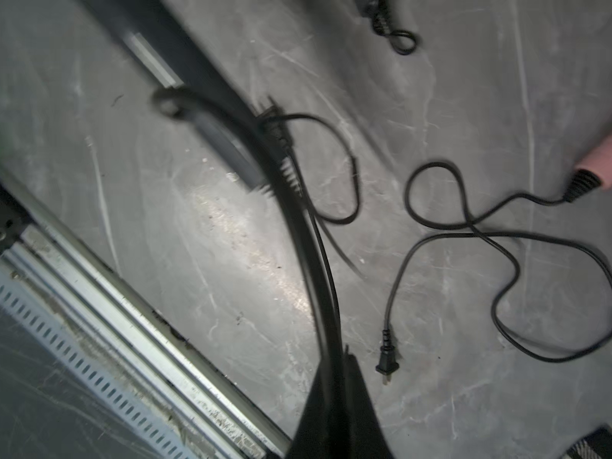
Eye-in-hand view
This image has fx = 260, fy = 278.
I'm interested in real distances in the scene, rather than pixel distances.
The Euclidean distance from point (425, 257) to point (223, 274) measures 24.5 centimeters.
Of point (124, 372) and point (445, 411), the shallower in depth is point (445, 411).
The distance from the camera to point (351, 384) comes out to 7.6 centimeters.
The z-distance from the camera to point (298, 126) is 28.6 centimeters.
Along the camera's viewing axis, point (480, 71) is 24.8 centimeters out.
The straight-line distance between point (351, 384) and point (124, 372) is 41.2 centimeters.
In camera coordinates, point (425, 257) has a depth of 29.0 centimeters.
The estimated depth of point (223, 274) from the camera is 33.1 centimeters.
